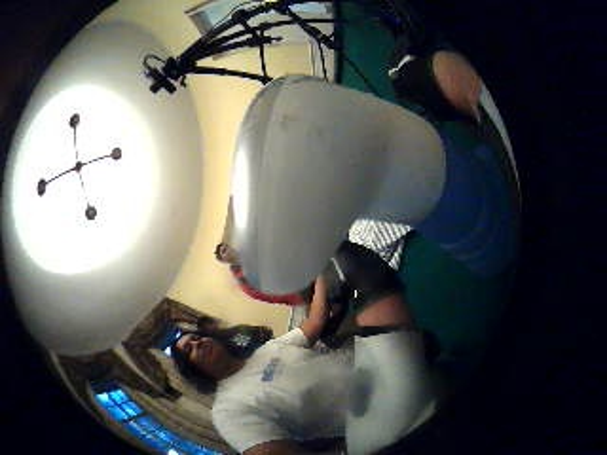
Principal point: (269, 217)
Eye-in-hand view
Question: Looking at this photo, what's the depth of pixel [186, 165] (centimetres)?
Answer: 305.7 centimetres.

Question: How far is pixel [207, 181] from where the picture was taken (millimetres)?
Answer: 3499 millimetres.

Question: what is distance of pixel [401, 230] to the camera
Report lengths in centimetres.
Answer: 20.2 centimetres.

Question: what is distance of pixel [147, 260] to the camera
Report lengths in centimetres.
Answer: 232.5 centimetres.

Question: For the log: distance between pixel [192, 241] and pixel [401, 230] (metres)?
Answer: 3.907 metres.

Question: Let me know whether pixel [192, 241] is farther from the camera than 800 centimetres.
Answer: No.

